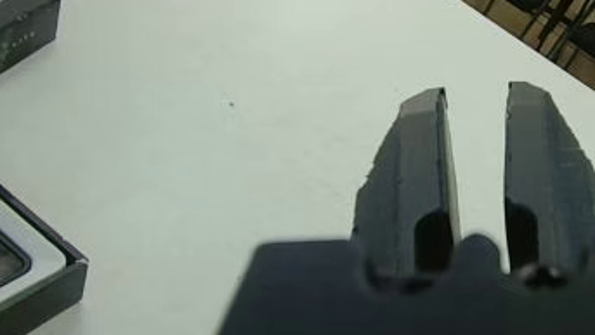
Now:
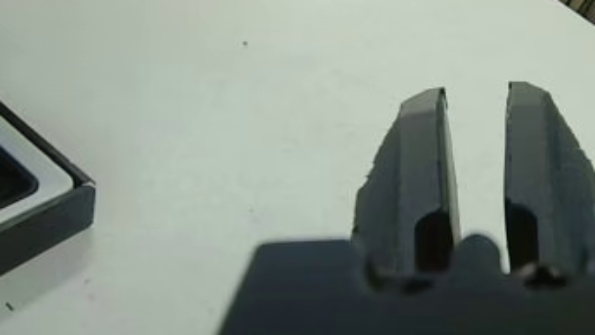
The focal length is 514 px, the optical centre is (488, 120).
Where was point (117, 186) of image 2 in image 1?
[105, 258]
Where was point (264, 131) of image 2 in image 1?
[250, 194]
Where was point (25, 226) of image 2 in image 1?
[19, 307]
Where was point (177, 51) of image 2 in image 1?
[164, 115]
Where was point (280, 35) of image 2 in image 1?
[265, 95]
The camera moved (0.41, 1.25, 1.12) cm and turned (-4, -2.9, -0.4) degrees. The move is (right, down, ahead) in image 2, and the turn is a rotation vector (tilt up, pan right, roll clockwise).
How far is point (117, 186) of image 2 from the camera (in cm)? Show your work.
Same point in image 1: (105, 258)
Lens distortion: small
With the camera's turn undone = (105, 258) rotated by (4, 2.9, 0.4) degrees = (149, 214)
Disparity in x = 149 - 117 = 32 px
Pixels from centre = 149 - 488 = -339 px
Depth = (focal length * move right - pixels from centre * move ahead) / disparity = (514 * 0.41 - (-339) * 1.12) / 32 = (210.74 - (-379.68)) / 32 = 590.42 / 32 = 18.5 cm
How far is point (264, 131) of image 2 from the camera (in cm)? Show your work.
Same point in image 1: (250, 194)
Lens distortion: small
With the camera's turn undone = (250, 194) rotated by (4, 2.9, 0.4) degrees = (282, 155)
Disparity in y = 155 - 131 = 24 px
Pixels from centre = 155 - 120 = 35 px
Depth = (focal length * move down - pixels from centre * move ahead) / disparity = (514 * 1.25 - 35 * 1.12) / 24 = (642.5 - 39.2) / 24 = 603.3 / 24 = 25.1 cm
